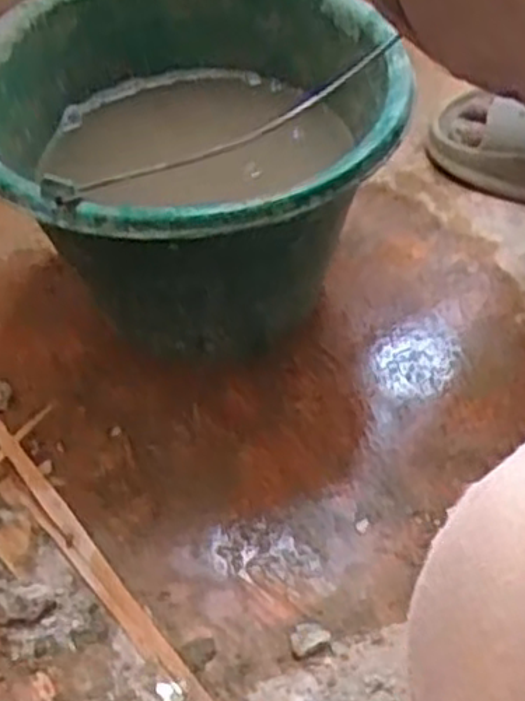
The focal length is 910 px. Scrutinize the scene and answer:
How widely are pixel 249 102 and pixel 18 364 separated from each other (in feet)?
0.824

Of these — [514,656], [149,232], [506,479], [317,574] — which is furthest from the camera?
[317,574]

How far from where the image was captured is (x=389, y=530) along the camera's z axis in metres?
0.546

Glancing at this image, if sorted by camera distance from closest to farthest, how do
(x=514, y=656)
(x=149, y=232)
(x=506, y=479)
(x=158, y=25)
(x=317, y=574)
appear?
1. (x=514, y=656)
2. (x=506, y=479)
3. (x=149, y=232)
4. (x=317, y=574)
5. (x=158, y=25)

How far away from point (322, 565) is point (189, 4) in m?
0.393

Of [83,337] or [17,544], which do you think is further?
[83,337]

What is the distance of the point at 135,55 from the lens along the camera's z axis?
654 mm

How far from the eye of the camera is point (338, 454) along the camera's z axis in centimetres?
58.3

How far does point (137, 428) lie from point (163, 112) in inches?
9.35

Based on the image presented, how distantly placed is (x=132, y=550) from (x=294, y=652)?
0.385 ft

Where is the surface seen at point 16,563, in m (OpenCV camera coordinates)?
(-0.149, 0.128, 0.545)

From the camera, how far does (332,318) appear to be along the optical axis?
653mm

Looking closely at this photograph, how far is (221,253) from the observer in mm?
525

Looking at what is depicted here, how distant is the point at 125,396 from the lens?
2.039 feet

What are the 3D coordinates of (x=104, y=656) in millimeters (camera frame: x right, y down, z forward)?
(-90, 173, 507)

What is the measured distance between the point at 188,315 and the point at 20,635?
0.711ft

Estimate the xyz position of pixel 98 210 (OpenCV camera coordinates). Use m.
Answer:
(-0.084, -0.072, 0.474)

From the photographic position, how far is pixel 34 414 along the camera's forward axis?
60.3cm

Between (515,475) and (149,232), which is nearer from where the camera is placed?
(515,475)

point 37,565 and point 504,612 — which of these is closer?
point 504,612

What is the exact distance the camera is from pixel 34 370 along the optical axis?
0.632 meters

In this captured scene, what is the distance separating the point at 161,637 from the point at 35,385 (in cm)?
20.7

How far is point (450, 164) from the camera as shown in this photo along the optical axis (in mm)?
753
